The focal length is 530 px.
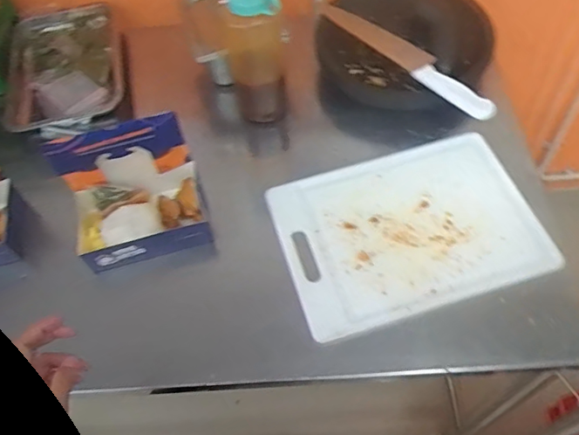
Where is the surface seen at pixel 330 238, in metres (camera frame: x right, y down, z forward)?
(0.057, 0.029, 0.740)

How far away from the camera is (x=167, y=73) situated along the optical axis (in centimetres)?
118.5

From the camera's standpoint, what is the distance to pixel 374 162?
799 mm

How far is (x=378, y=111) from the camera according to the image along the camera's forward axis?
85.7cm

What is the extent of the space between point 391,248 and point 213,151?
737 mm

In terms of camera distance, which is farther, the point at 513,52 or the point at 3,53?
the point at 513,52

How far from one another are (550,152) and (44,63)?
4.181ft

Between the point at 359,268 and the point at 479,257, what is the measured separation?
0.16 metres

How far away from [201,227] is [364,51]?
0.43m

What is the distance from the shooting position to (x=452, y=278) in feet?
2.28

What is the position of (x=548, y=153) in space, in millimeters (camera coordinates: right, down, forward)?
(714, -177, 1455)

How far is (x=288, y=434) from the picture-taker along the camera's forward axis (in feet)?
4.74

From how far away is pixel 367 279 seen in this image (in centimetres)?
70.0

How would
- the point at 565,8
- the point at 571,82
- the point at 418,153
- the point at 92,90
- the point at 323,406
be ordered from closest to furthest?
the point at 418,153 → the point at 92,90 → the point at 565,8 → the point at 571,82 → the point at 323,406

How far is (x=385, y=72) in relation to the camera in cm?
88.0

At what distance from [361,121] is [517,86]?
60.1cm

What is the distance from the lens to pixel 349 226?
2.436 ft

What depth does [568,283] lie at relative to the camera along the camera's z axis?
675mm

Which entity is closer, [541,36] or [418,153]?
[418,153]

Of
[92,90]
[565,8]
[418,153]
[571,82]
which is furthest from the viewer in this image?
[571,82]

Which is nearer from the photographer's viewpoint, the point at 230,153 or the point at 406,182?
the point at 406,182

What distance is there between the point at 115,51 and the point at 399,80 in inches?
20.45

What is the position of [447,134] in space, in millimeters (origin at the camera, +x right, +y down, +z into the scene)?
(251, -132, 836)
